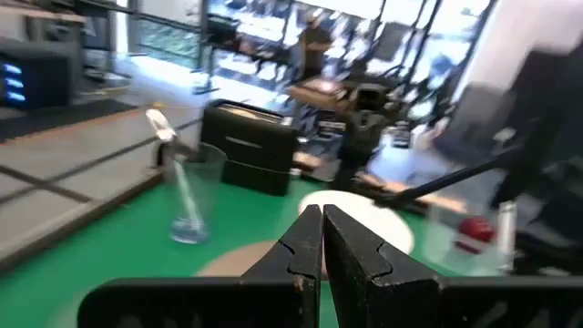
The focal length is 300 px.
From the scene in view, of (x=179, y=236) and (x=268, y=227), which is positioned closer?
(x=179, y=236)

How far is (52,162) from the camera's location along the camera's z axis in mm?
2055

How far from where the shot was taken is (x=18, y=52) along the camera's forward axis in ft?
8.49

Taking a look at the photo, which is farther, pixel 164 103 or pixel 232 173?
pixel 164 103

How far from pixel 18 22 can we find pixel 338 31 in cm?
350.5

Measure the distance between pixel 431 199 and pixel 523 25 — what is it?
11.475 ft

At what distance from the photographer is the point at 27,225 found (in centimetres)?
149.5

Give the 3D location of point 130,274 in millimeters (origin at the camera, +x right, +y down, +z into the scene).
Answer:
(-224, 147, 399)

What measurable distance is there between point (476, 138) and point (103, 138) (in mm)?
3629

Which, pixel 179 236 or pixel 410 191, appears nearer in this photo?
pixel 179 236

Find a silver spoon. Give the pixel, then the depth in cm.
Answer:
[165,128], 44.1 cm

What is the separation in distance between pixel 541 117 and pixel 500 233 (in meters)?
0.26

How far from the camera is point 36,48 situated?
2801 mm

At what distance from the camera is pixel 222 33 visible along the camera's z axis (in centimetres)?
405.2

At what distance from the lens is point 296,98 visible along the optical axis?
6.619 feet

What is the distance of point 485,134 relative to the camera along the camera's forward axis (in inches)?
120.28

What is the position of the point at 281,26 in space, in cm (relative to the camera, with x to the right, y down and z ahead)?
(-17.8, -183.2, 384.4)

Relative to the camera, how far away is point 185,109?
3688mm
